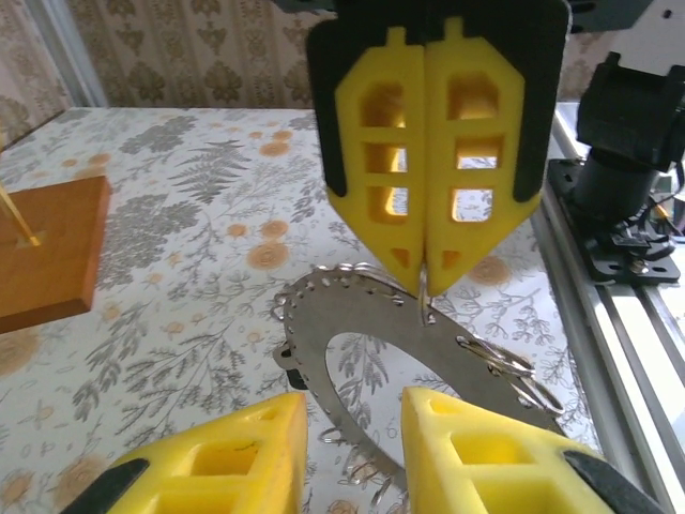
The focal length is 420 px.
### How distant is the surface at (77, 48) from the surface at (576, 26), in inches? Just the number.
32.4

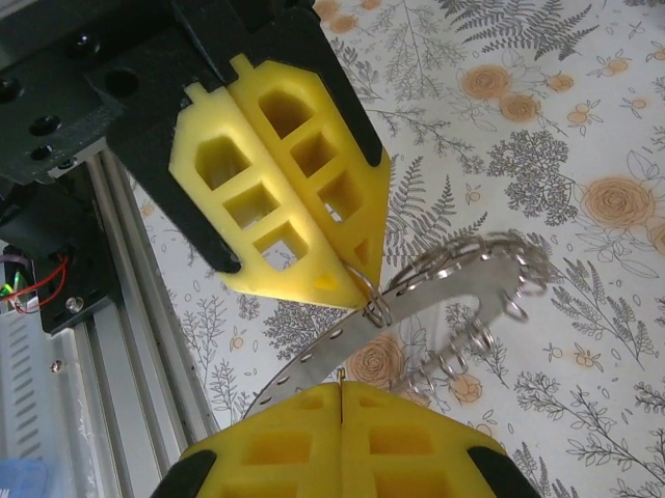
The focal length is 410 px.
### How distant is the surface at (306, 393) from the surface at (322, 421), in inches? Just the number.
0.5

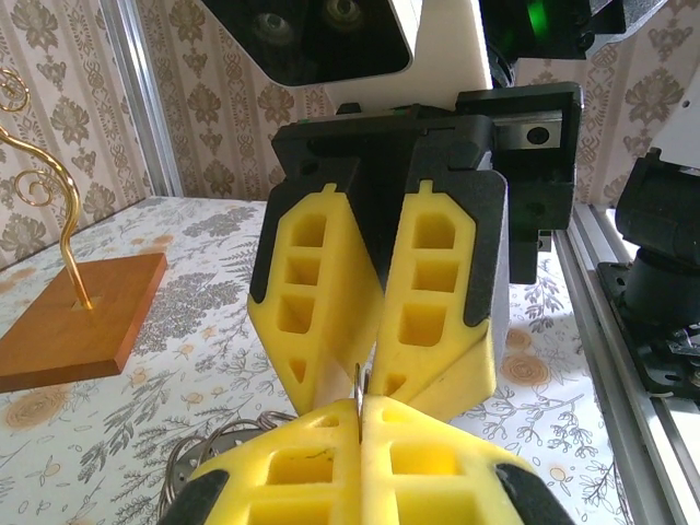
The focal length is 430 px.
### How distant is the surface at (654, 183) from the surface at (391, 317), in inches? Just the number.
12.9

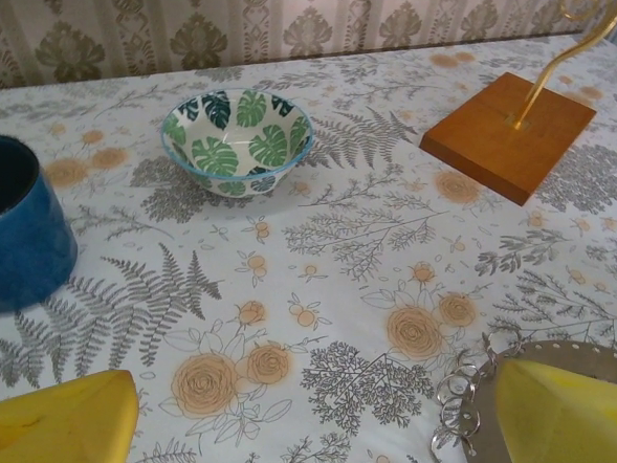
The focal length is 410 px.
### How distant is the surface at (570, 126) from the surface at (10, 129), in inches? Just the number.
23.4

